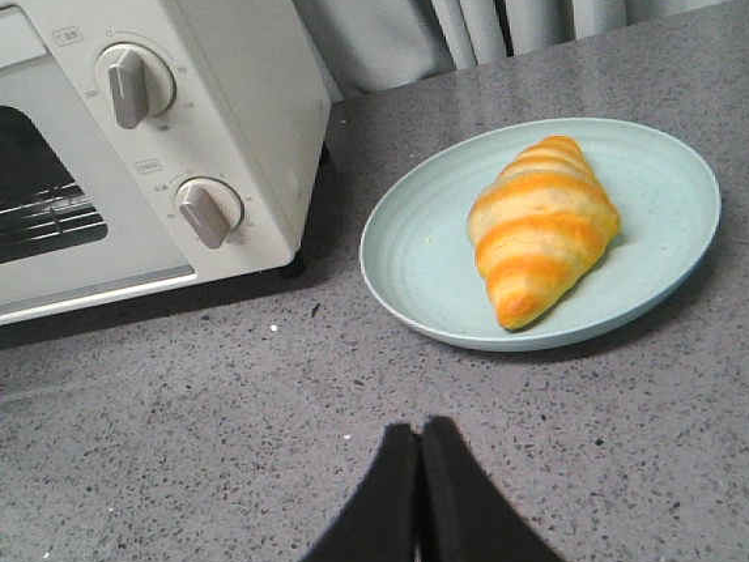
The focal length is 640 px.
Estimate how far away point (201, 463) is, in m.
0.328
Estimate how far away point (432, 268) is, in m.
0.391
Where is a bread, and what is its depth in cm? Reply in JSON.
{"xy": [543, 230], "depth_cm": 33.1}
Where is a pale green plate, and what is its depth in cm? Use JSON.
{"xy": [418, 256], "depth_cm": 40.3}
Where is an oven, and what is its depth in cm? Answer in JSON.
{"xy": [237, 73], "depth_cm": 36.0}
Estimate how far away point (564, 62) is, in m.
0.558
